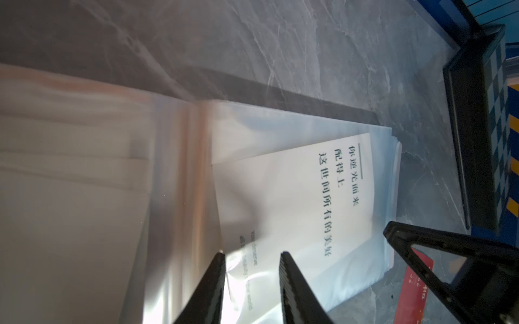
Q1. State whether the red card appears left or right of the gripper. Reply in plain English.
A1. To center on the red card, the arm must translate right.

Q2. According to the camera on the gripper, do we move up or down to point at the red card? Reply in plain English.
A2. In my own camera frame, to point at the red card I have to go down.

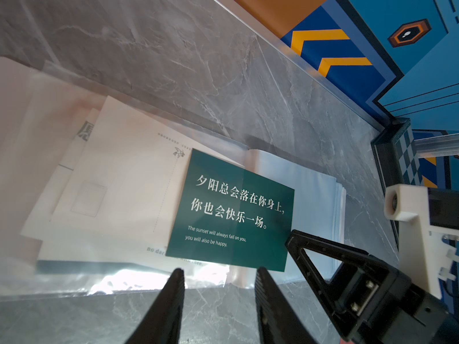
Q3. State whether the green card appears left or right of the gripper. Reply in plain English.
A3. To center on the green card, the arm must translate right.

